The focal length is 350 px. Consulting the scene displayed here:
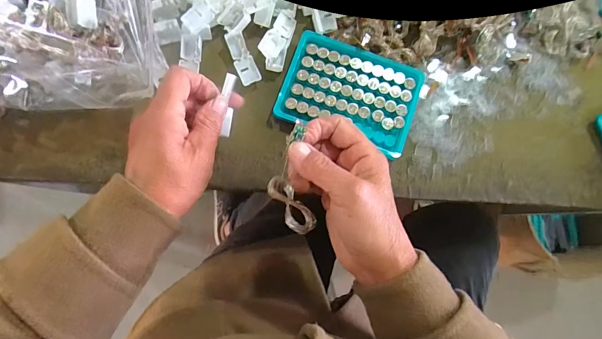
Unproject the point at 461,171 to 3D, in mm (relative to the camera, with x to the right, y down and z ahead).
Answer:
(160, 2, 349)

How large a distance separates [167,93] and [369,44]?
8.30 inches

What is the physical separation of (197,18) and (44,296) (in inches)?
10.03

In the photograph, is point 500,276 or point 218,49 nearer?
point 218,49

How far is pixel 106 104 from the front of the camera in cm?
25.8

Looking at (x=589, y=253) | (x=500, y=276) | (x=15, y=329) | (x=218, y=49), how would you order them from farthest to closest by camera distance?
(x=500, y=276) → (x=589, y=253) → (x=218, y=49) → (x=15, y=329)

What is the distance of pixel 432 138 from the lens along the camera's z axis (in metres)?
0.351

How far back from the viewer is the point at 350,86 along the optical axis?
1.122ft

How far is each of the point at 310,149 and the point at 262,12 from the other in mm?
169

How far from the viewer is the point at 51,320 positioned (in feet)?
0.708

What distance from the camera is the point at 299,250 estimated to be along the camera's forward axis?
43.0 centimetres

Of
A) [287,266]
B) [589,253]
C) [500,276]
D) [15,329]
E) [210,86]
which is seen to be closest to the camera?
[15,329]

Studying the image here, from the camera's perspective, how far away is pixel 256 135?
350 mm

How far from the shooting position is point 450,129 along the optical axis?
0.353 meters

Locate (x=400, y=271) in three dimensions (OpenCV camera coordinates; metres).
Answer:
(0.069, 0.071, 0.243)

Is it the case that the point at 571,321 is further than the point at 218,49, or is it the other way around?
the point at 571,321

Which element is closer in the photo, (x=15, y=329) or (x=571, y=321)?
(x=15, y=329)

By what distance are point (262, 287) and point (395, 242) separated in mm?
210

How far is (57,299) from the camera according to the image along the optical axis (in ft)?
0.719

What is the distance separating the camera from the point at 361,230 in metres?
0.243

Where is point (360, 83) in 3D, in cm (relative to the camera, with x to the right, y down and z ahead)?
(5.8, -8.4, 34.2)

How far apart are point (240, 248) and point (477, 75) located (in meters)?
0.336

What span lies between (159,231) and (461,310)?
0.726 ft
